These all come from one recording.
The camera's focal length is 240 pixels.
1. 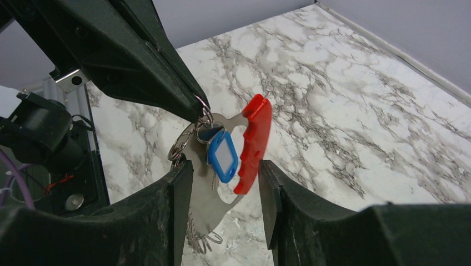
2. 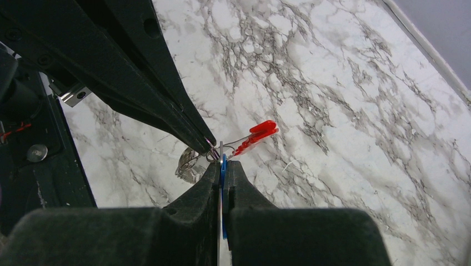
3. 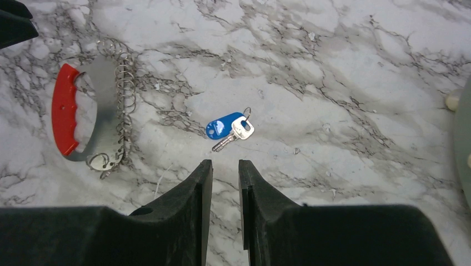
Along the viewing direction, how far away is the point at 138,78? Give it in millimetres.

301 millimeters

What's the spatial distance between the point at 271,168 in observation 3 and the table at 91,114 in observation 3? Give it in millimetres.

226 millimeters

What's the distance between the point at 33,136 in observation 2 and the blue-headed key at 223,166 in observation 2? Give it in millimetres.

416 millimeters

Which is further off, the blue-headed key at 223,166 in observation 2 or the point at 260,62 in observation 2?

the point at 260,62 in observation 2

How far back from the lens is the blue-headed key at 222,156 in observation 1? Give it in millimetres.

152 millimeters

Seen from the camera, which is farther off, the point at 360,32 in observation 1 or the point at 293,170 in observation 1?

the point at 360,32 in observation 1

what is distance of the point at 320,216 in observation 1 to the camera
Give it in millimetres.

63 millimeters

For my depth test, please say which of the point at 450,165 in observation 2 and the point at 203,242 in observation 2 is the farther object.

the point at 450,165 in observation 2

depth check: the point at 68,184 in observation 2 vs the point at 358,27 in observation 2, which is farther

the point at 358,27 in observation 2

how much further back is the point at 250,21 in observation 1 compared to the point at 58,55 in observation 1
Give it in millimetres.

606 millimeters

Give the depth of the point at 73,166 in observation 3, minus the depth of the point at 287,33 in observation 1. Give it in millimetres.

-389 millimeters

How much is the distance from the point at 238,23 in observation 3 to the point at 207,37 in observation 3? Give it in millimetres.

45 millimeters

